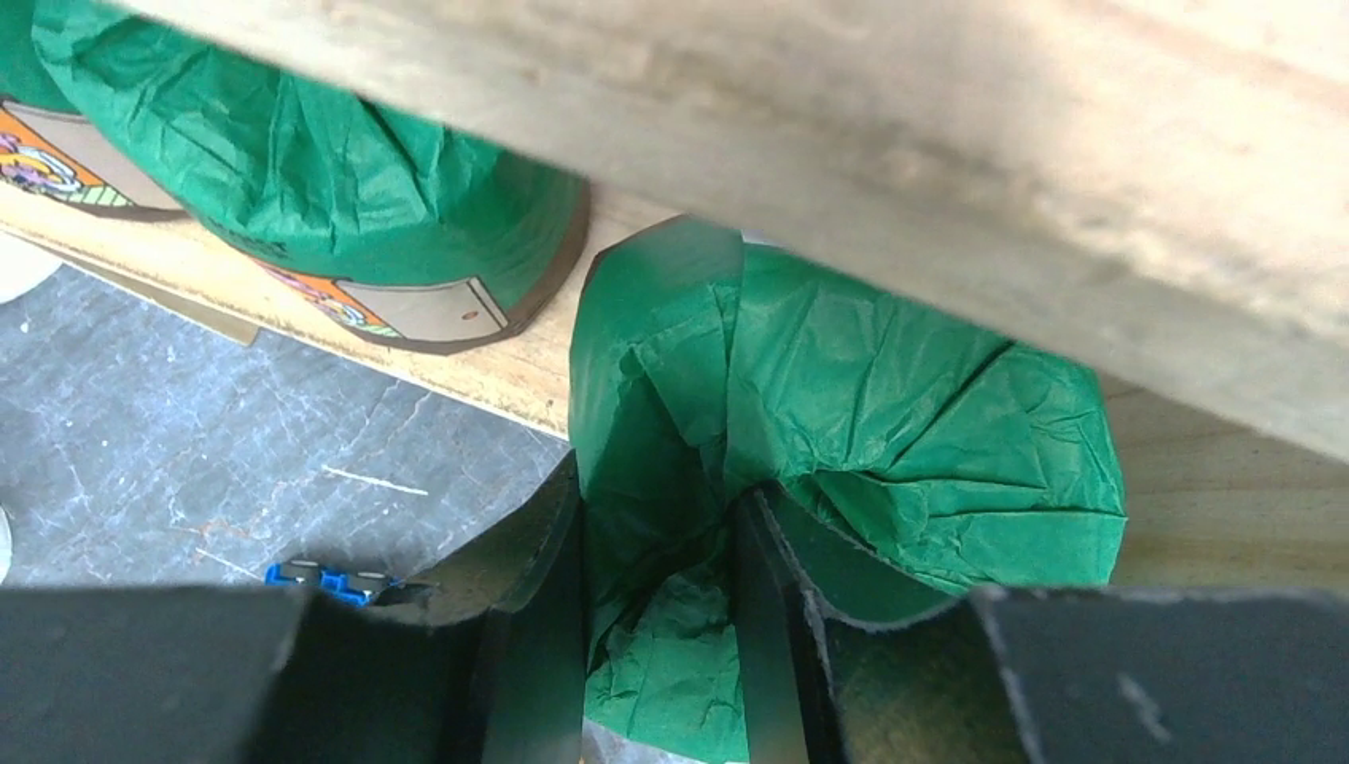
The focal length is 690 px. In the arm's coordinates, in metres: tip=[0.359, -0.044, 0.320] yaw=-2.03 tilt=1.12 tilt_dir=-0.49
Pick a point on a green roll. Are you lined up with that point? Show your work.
Green roll: at (765, 373)
Spot straight below the gripper: (665, 463)
Gap right in the picture: about 0.014 m
Gap up in the picture: about 0.010 m
Picture right, in the arm's axes = (cos(yaw), sin(yaw)) = (cos(-2.03), sin(-2.03)) = (-0.443, -0.896)
Picture up, in the arm's axes = (-sin(yaw), cos(yaw)) = (0.896, -0.443)
Move = gap right * picture right + gap up * picture up = 0.014 * (-0.443, -0.896) + 0.010 * (0.896, -0.443) = (0.003, -0.017) m
Goal = tip + move = (0.359, -0.044) + (0.003, -0.017) = (0.362, -0.061) m
Distance to move = sqrt(0.003^2 + (-0.017)^2) = 0.017 m
Lined up (within 0.02 m)? 0.017 < 0.02, so yes
